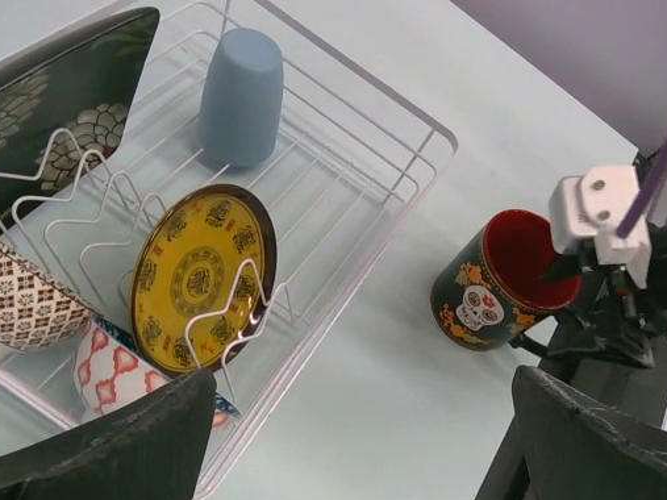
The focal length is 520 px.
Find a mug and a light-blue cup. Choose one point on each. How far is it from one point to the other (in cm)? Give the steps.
Mug: at (491, 296), depth ≈ 46.1 cm
Light-blue cup: at (242, 88), depth ≈ 43.9 cm
Difference across the image ≈ 28.2 cm
Depth difference = 46.1 - 43.9 = 2.2 cm
Total distance = √(difference across the image² + depth difference²) = √(28.2² + 2.2²) = 28.3 cm
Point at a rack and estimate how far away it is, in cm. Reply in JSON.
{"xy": [359, 154], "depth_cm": 60.0}
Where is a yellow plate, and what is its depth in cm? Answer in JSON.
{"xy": [220, 226], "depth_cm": 39.5}
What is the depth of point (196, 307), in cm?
39.8
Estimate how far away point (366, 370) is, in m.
0.489
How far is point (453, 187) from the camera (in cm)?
63.2
